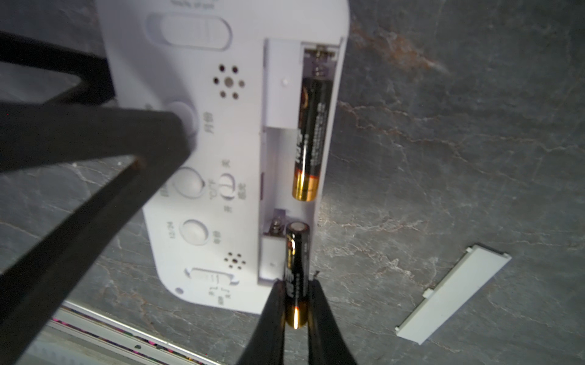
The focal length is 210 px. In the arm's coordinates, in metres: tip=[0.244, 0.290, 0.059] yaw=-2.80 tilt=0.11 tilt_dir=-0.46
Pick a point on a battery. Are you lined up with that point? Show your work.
Battery: pixel (295, 246)
Going straight down, the gripper lands at: (295, 294)
Gap right in the picture ≈ 0.001 m
Gap up in the picture ≈ 0.028 m
Picture right, in the arm's axes = (cos(yaw), sin(yaw)) = (cos(-2.80), sin(-2.80)) = (-0.942, -0.335)
Picture up, in the arm's axes = (-sin(yaw), cos(yaw)) = (0.335, -0.942)
Move = gap right × picture right + gap up × picture up = 0.001 × (-0.942, -0.335) + 0.028 × (0.335, -0.942) = (0.008, -0.027) m
Goal = tip + move = (0.244, 0.290) + (0.008, -0.027) = (0.252, 0.263) m
Distance to move = √(0.008² + (-0.027)²) = 0.028 m
Lined up (within 0.02 m)? 0.028 ≥ 0.02, so no
